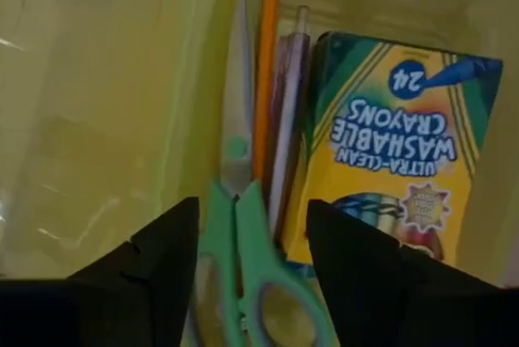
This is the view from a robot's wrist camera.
For alignment with the crayon box at (395, 145), what lateral step should the arm take?
1. left 6.0 cm 2. right 6.0 cm

2

For alignment with the orange pencil at (265, 80), what lateral step should the arm take in centimeters?

right 0.7 cm

For alignment with the green-handled scissors at (241, 252), what lateral step should the arm take in centimeters?

left 0.4 cm

To point my fingers straight at the green-handled scissors at (241, 252), up or down in my image?
1. down 2. up

1

What's the z-distance of the crayon box at (395, 145) from the camera?
1. 28.8 cm 2. 57.8 cm 3. 14.3 cm 4. 7.1 cm

3

In the gripper frame, what's the up/down move from the current aim to the orange pencil at (265, 80)?
1. down 3.5 cm 2. up 3.5 cm

2

